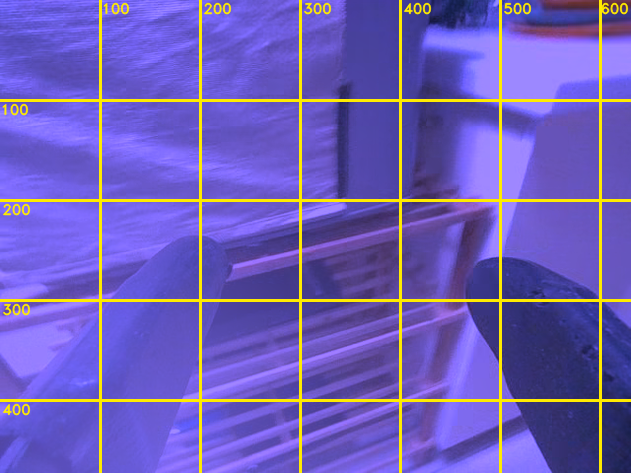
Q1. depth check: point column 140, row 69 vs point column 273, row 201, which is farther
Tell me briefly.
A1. Looks like point column 273, row 201.

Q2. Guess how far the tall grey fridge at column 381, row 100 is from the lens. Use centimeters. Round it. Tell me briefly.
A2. 41 cm from the camera.

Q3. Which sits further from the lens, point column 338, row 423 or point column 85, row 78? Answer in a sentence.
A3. Point column 338, row 423, it's more distant.

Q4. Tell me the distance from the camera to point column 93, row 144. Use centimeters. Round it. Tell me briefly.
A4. Depth: 32 cm.

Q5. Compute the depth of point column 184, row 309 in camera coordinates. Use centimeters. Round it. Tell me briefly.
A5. Approximately 8 cm.

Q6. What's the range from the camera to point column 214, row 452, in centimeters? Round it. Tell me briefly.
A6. Estimated at 64 cm.

